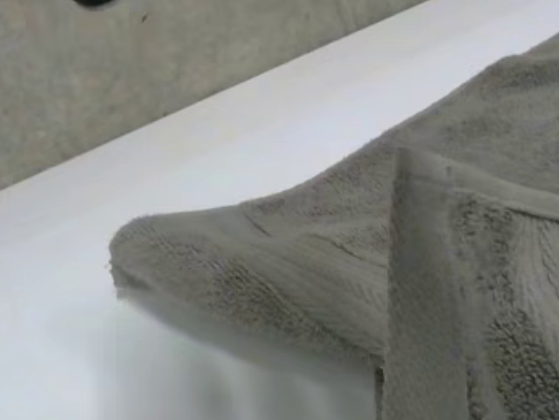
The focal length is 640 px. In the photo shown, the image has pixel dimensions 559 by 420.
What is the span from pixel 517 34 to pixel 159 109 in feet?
1.19

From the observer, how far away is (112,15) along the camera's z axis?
61.7 cm

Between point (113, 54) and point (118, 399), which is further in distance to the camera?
point (113, 54)

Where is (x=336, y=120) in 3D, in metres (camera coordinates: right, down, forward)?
(0.044, -0.069, 0.481)

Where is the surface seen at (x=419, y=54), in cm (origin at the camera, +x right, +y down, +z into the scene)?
(12.6, -14.0, 55.3)

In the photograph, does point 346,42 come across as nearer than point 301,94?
No

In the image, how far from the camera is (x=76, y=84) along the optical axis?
0.63m

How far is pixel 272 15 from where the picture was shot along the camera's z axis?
66.6 centimetres

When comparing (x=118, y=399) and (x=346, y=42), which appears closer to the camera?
(x=118, y=399)

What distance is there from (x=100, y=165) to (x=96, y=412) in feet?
1.14

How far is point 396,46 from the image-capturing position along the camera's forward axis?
1.959 feet

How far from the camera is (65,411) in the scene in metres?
0.30

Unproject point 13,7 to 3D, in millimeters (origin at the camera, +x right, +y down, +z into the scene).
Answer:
(-244, -188, 590)

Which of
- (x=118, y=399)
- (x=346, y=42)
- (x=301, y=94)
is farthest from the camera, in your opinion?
(x=346, y=42)

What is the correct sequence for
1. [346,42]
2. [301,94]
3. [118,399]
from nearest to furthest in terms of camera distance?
1. [118,399]
2. [301,94]
3. [346,42]

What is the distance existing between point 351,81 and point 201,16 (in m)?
0.19

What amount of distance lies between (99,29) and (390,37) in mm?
287

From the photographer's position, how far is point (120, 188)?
20.67 inches

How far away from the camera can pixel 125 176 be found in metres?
0.55

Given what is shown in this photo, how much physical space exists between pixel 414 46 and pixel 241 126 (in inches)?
7.09

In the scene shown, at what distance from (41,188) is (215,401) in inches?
15.83

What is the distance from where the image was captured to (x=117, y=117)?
0.65m

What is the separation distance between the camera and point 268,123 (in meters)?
0.53
